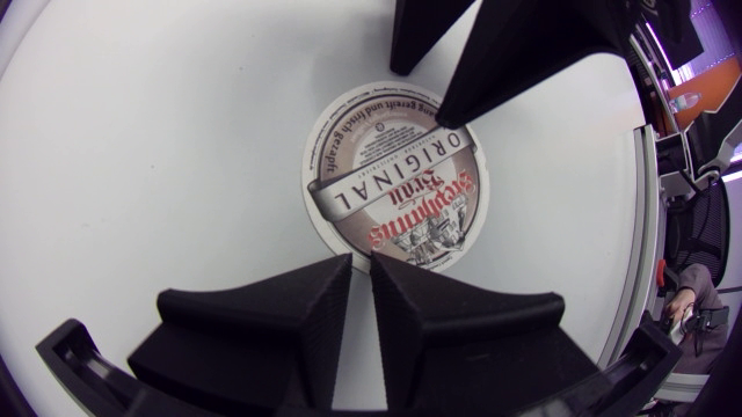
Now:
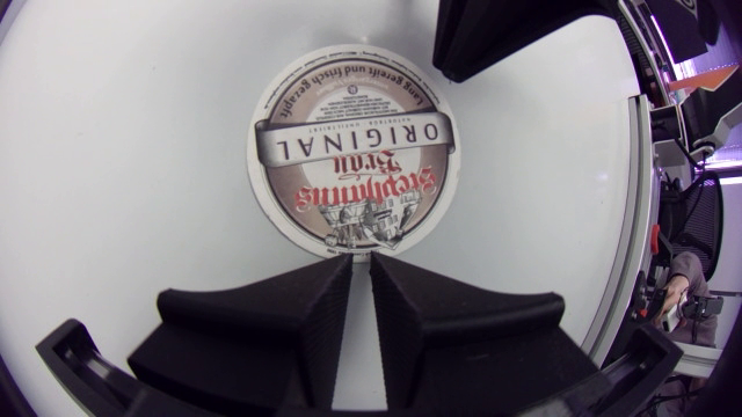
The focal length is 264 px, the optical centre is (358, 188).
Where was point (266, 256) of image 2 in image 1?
hidden
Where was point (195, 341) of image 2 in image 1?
on the gripper
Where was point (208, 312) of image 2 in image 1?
on the gripper
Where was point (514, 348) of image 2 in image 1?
on the gripper
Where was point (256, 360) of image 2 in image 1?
on the gripper
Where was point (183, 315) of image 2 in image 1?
on the gripper
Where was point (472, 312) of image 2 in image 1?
on the gripper
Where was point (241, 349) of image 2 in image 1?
on the gripper
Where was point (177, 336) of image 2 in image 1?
on the gripper
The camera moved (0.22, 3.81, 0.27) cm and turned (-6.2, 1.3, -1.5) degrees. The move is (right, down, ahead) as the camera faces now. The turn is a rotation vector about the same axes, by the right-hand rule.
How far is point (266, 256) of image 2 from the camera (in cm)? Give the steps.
Match in image 1: hidden, so can't triangulate
Depth by eye ≈ 10.6 cm
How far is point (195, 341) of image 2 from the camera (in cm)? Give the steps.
Match in image 1: it moves with the camera, so can't triangulate
Depth by eye ≈ 4.7 cm
